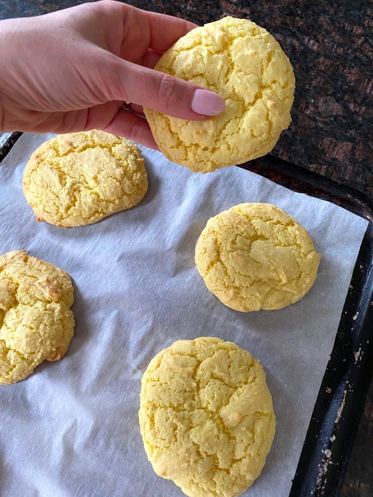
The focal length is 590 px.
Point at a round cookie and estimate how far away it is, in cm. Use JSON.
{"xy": [241, 88], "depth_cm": 34.9}
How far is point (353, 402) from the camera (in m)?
0.406
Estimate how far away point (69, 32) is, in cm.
34.1
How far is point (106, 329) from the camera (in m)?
0.433
